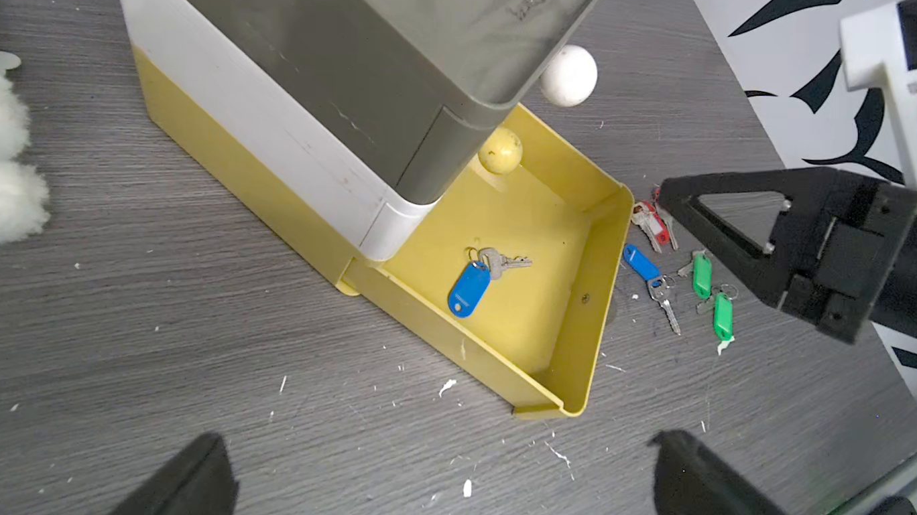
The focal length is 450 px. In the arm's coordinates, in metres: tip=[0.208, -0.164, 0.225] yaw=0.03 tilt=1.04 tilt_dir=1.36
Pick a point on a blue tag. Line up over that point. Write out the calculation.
Blue tag: at (474, 280)
Spot straight below the gripper: (298, 473)
Offset right in the image ≈ 0.118 m
Offset up in the image ≈ 0.129 m
Image right, in the arm's axes = (cos(yaw), sin(yaw)) = (cos(0.03), sin(0.03)) = (1.000, 0.030)
Image up, in the arm's axes = (-sin(yaw), cos(yaw)) = (-0.030, 1.000)
Move = offset right × image right + offset up × image up = 0.118 × (1.000, 0.030) + 0.129 × (-0.030, 1.000) = (0.114, 0.133) m
New position = tip + move = (0.208, -0.164) + (0.114, 0.133) = (0.322, -0.031) m
Length of the move = √(0.114² + 0.133²) = 0.175 m
Lined up before the move (within 0.02 m)? 0.175 ≥ 0.02, so no
